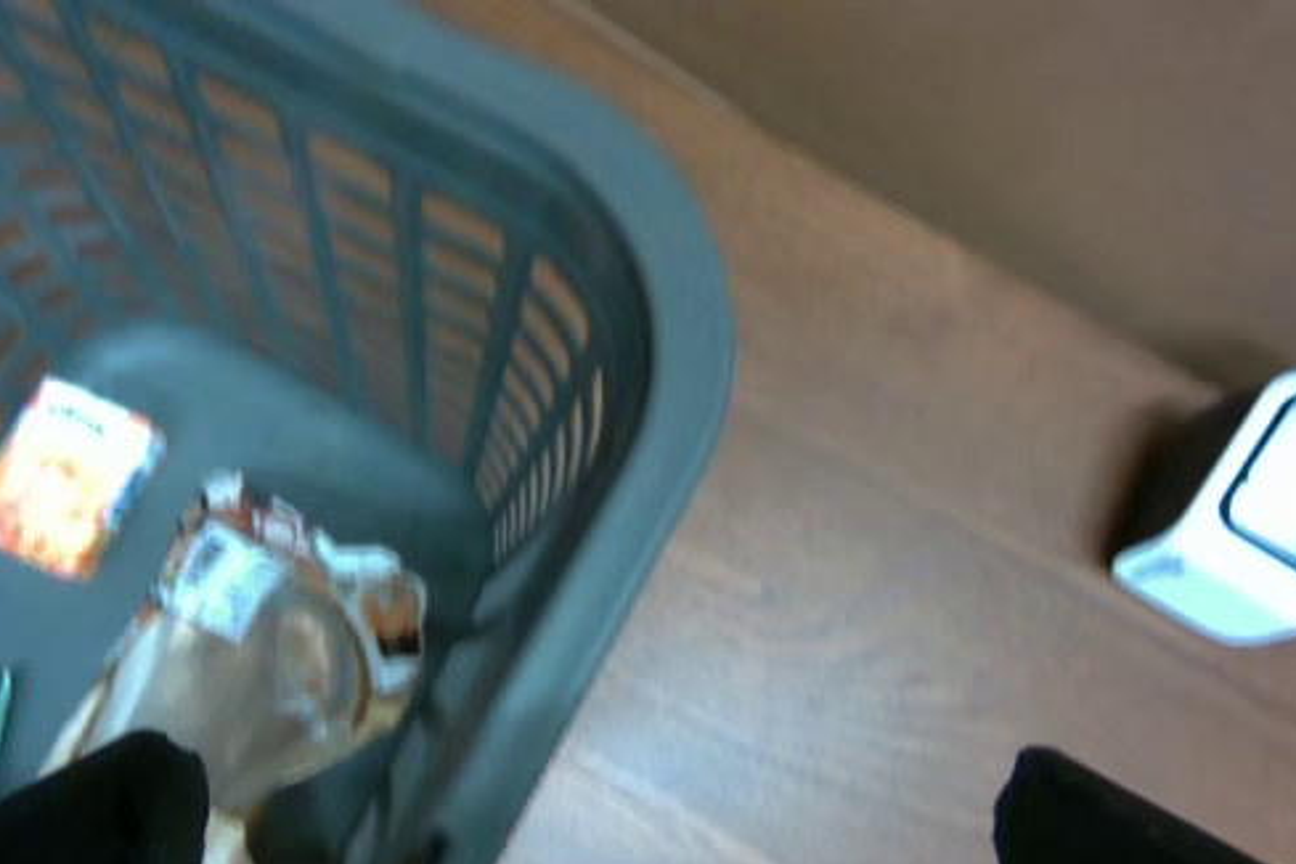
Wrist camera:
Query: Would the orange carton @ x=80, y=451 be cut away before the middle if you cropped the photo bit by bit from its left side?
Result: yes
Query: Should the camera pan right to bring the grey basket @ x=263, y=213 to the centre of the shot?
Result: no
Query: A card covers exactly one half of the image, left or right. Which half must it be if the part of the grey basket @ x=263, y=213 is hidden?
Result: left
